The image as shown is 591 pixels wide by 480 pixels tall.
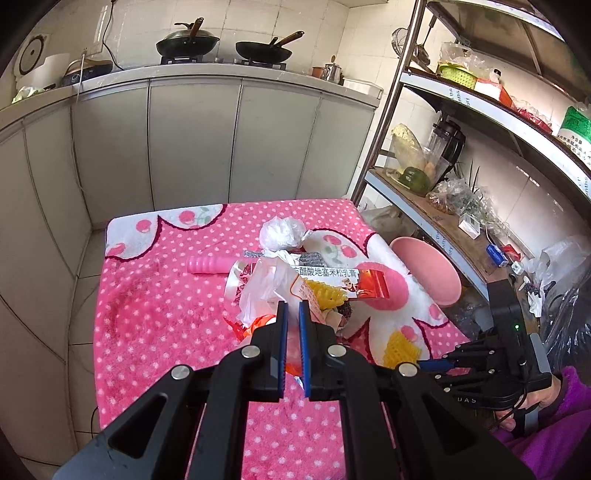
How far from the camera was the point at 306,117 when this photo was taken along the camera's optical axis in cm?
97.7

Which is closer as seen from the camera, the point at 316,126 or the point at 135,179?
the point at 135,179

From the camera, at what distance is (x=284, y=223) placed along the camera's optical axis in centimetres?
34.1

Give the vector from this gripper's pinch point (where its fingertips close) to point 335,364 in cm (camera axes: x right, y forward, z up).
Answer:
(1.5, -5.8, -0.5)

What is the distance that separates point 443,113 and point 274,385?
3.621ft

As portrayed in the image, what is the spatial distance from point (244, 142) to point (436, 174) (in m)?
0.815

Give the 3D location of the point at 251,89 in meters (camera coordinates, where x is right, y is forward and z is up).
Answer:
(-0.177, 0.784, 0.687)

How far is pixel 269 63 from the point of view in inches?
35.62

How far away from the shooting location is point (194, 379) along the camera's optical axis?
2.49 inches

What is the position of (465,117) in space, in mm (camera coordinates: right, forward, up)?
(729, 628, 563)

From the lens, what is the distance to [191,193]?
1.012 metres

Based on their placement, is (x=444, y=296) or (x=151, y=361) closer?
(x=151, y=361)

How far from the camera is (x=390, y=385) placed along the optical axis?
0.065 meters

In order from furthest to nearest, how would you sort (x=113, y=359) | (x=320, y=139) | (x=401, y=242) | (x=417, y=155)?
(x=320, y=139) > (x=417, y=155) > (x=401, y=242) > (x=113, y=359)

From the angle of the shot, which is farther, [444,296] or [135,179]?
[135,179]

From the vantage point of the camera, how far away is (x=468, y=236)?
0.523 meters

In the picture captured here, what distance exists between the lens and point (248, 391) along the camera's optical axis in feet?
0.210

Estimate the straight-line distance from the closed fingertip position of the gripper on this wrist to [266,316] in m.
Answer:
0.016

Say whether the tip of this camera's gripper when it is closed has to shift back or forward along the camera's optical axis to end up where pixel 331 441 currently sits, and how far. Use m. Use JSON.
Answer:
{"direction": "forward", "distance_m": 0.036}

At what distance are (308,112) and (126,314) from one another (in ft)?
3.595

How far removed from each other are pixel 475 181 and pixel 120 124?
4.752 ft

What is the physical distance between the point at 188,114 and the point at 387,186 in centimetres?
81.9

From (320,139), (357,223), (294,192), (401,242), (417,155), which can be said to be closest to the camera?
(357,223)

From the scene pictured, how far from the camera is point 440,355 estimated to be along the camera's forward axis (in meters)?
0.267

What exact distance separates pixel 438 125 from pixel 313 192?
2.739 feet

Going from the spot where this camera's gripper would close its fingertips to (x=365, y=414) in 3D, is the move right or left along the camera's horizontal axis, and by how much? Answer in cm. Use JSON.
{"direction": "right", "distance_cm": 2.0}

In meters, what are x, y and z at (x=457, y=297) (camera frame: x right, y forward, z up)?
(0.379, 0.418, -0.108)
